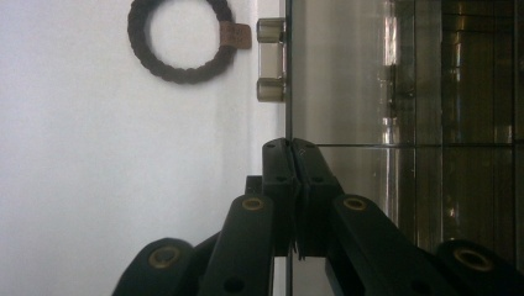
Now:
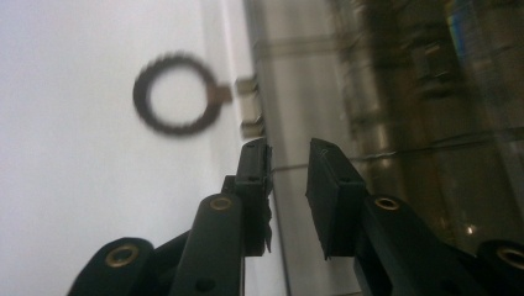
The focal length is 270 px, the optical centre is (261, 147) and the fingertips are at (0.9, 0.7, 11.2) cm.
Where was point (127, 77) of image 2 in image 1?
out of view
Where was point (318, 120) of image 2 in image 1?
[352, 85]
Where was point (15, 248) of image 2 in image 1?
out of view
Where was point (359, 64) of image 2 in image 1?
[418, 21]
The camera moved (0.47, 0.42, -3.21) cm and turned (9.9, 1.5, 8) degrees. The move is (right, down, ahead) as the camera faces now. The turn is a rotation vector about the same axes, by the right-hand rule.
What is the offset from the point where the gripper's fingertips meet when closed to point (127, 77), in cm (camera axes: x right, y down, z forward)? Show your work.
Match in image 1: out of view, so can't triangulate
Depth ≈ 18.8 cm
Right of the camera = (x - centre x) · depth / focal length = (127 - 261) · 18.8 / 270 = -9.3 cm
Down from the camera = (y - centre y) · depth / focal length = (77 - 147) · 18.8 / 270 = -4.9 cm
Offset = (right, down, depth) - fingertips = (-9.3, -4.9, 18.8) - (0.9, 0.7, 11.2) = (-10.2, -5.6, 7.6) cm
Between the fingers? no
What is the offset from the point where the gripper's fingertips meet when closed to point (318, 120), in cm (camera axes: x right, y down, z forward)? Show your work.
Match in image 1: (352, 85)
Lens distortion: small
With the camera's turn undone = (352, 85) rotated by (-9.9, -1.5, -8) degrees = (336, 122)
Shift in x = 336 - 318 = 18 px
Pixels from centre = 336 - 261 = 75 px
Depth = (focal length · move right - pixels from centre · move ahead) / shift = (270 · 0.47 - 75 · (-3.21)) / 18 = (126.9 - (-240.75)) / 18 = 367.65 / 18 = 20.4 cm
Right of the camera = (x - centre x) · depth / focal length = (318 - 261) · 20.4 / 270 = 4.3 cm
Down from the camera = (y - centre y) · depth / focal length = (120 - 147) · 20.4 / 270 = -2.0 cm
Offset = (right, down, depth) - fingertips = (4.3, -2.0, 20.4) - (0.9, 0.7, 11.2) = (3.4, -2.7, 9.2) cm
Between the fingers? no
